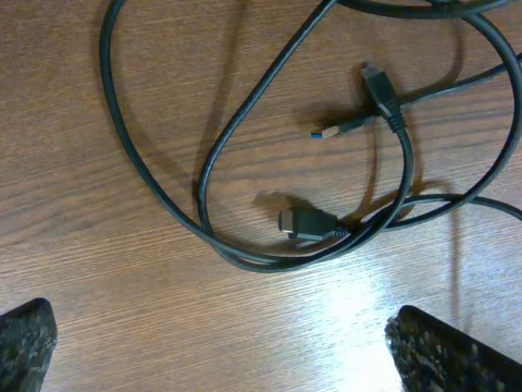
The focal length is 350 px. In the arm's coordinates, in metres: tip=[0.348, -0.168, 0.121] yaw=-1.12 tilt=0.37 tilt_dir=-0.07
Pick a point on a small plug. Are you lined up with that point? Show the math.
Small plug: pixel (311, 224)
Spot straight below the gripper: (191, 224)
Error right in the picture ~ 0.075 m
Error up in the picture ~ -0.001 m
Picture right, in the arm's axes = (cos(yaw), sin(yaw)) = (cos(-1.12), sin(-1.12)) = (0.436, -0.900)
Picture up, in the arm's axes = (-sin(yaw), cos(yaw)) = (0.900, 0.436)
Move = error right * picture right + error up * picture up = 0.075 * (0.436, -0.900) + (-0.001) * (0.900, 0.436) = (0.032, -0.068) m
New position = tip + move = (0.348, -0.168) + (0.032, -0.068) = (0.380, -0.236) m
Length of the move = sqrt(0.032**2 + (-0.068)**2) = 0.075 m
Lined up (within 0.02 m)? 0.075 >= 0.02, so no
